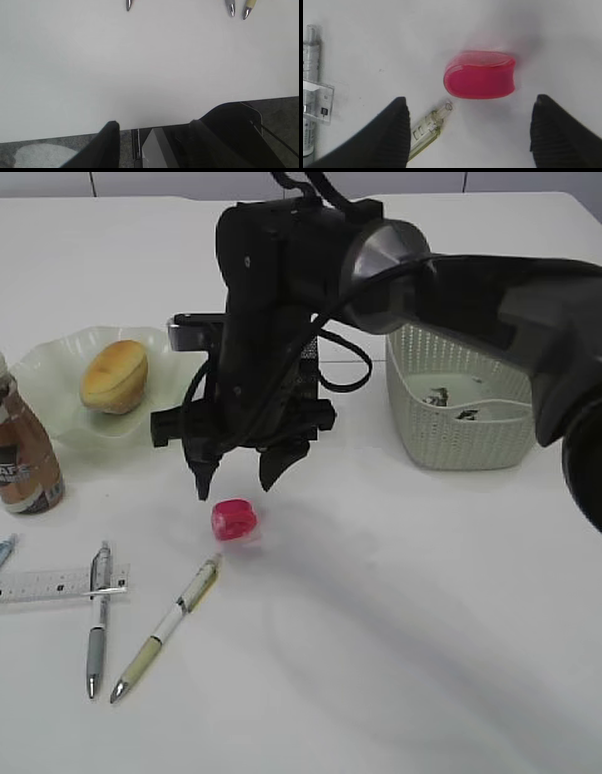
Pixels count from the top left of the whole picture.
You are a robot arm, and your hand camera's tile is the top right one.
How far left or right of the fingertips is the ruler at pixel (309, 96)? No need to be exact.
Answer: 11 centimetres left
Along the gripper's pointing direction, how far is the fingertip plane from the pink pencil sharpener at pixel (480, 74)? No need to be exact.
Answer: 3 centimetres
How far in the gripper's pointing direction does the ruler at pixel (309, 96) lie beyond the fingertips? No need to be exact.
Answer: 7 centimetres
